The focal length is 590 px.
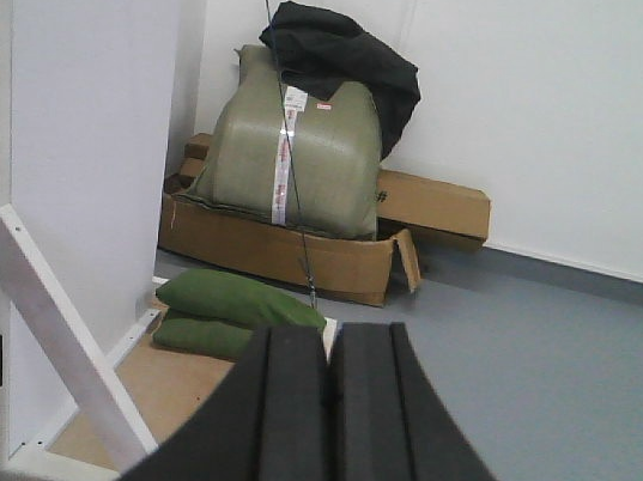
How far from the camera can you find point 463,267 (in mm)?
2556

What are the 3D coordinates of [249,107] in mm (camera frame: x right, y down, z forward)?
(-242, -450, 1987)

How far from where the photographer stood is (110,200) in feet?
4.36

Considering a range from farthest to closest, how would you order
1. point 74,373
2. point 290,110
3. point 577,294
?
point 577,294, point 290,110, point 74,373

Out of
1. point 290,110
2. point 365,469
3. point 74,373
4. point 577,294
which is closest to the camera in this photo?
point 365,469

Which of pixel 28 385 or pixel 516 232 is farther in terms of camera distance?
pixel 516 232

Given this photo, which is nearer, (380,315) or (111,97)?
(111,97)

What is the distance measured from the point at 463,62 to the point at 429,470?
7.788 ft

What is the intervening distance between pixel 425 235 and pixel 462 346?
46.7cm

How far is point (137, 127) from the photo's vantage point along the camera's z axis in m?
1.37

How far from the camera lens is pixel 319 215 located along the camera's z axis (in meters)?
1.93

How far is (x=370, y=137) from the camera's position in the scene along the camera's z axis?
80.40 inches

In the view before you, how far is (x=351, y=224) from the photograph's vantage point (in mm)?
1943

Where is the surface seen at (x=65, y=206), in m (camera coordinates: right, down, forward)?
(-0.487, -0.066, 1.142)

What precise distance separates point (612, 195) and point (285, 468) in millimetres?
2588

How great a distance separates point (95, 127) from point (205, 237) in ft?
3.02

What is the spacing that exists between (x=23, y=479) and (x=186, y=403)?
0.39m

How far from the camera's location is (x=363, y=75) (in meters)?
2.09

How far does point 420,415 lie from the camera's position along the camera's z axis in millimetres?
88

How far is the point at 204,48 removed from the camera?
2.40 meters

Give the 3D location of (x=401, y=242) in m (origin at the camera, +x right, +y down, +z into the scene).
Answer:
(0.281, 0.006, 2.073)

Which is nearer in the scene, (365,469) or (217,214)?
(365,469)
